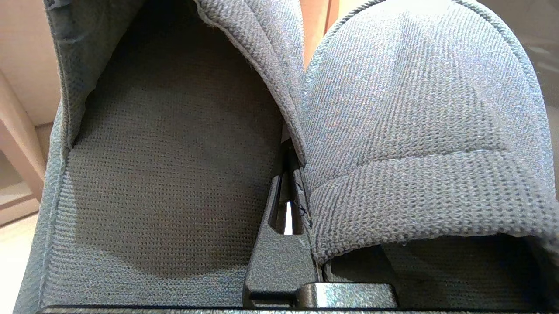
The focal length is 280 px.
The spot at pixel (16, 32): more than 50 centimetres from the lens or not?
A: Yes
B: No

A

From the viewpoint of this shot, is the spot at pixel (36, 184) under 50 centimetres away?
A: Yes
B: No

B

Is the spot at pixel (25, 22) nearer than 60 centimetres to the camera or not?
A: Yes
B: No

B

